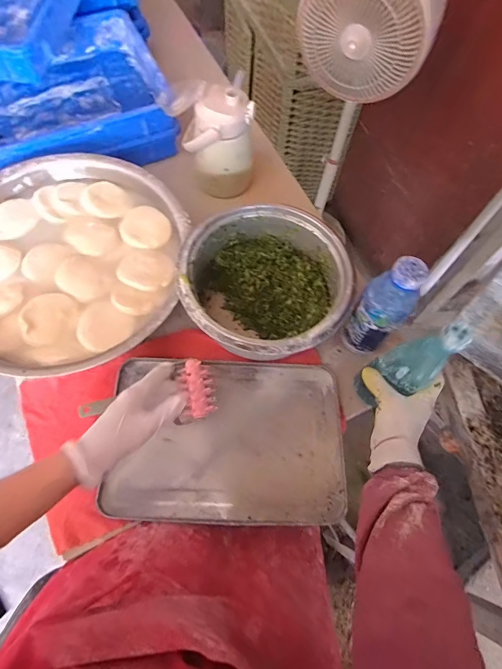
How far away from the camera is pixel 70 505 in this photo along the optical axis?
0.533m

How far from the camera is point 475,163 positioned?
962 millimetres

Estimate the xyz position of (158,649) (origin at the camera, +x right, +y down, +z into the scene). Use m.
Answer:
(-0.091, 0.310, 0.377)

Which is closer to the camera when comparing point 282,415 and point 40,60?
point 282,415

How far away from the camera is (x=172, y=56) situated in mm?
1074

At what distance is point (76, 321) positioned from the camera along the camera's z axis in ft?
1.828

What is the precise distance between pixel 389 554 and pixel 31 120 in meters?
0.934

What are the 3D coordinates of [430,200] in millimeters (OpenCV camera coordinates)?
(547, -409, 1163)

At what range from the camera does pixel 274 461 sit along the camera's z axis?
1.851 feet

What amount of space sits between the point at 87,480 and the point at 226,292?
0.383 meters

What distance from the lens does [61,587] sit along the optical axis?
0.488 meters

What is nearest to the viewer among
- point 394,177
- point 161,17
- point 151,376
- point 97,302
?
point 151,376

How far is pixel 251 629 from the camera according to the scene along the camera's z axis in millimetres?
461

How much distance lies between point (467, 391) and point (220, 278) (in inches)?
16.50

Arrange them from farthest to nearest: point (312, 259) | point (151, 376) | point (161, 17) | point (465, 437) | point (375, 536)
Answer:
1. point (161, 17)
2. point (312, 259)
3. point (465, 437)
4. point (151, 376)
5. point (375, 536)

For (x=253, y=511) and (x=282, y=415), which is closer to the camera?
(x=253, y=511)

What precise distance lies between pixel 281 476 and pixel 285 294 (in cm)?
28.7

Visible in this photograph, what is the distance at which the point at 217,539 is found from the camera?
0.578 metres

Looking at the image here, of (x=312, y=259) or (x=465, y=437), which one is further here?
(x=312, y=259)

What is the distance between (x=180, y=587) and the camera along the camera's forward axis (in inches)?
19.26

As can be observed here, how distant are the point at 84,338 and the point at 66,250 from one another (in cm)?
16.3

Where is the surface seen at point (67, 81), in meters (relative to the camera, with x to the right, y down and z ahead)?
(-0.383, -0.527, 0.798)

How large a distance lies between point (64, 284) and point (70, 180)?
196 millimetres
